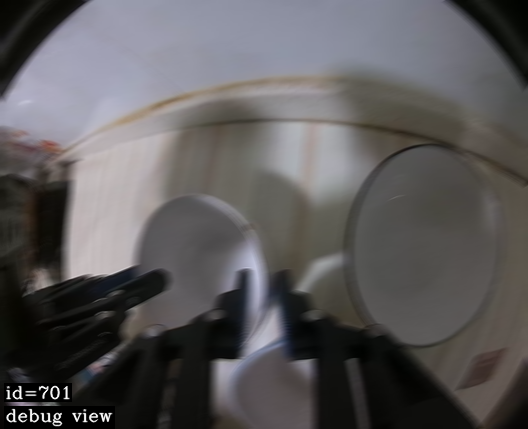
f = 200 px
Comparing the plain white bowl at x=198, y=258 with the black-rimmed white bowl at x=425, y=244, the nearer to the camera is the black-rimmed white bowl.
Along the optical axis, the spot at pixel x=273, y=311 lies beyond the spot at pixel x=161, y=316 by 2.9 cm.
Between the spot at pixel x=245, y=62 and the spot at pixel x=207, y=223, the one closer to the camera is the spot at pixel x=245, y=62.
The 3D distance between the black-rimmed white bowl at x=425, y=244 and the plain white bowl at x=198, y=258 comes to 20.4 cm.
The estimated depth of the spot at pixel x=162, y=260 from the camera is 16.6 cm.
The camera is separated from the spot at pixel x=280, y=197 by 18.3 cm.
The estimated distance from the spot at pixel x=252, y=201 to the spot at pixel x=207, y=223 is 4.8 cm.
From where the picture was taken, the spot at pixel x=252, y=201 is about 19.1 cm away.
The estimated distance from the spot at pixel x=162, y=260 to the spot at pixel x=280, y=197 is 12.3 cm.
